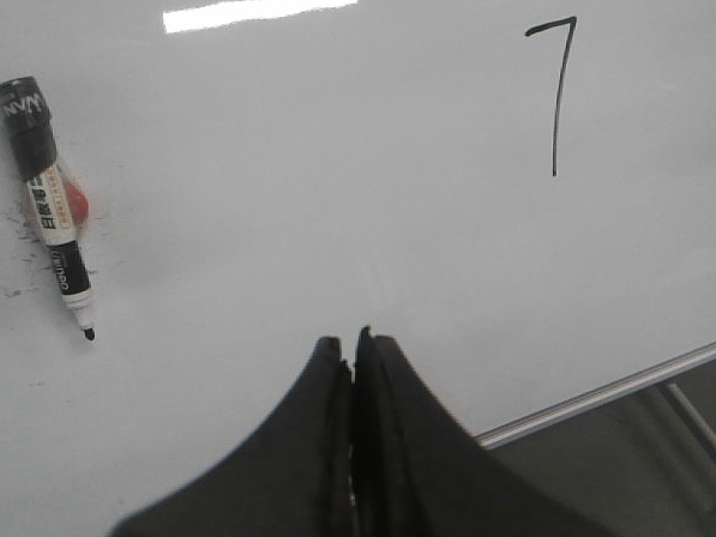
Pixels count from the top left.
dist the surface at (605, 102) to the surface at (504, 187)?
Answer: 94 mm
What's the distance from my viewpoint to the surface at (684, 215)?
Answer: 470 mm
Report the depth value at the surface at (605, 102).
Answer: 412 mm
